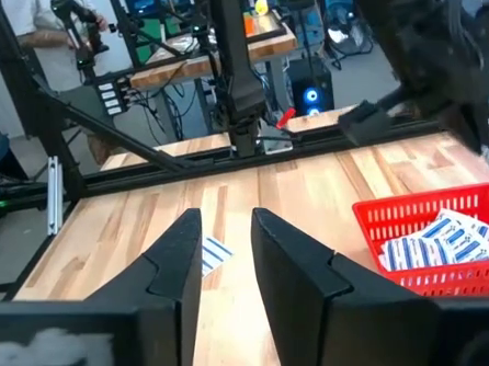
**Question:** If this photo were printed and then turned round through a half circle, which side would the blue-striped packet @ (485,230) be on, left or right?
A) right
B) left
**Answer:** B

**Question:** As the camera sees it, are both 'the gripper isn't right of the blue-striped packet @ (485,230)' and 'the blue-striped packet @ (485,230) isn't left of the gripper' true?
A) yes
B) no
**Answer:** A

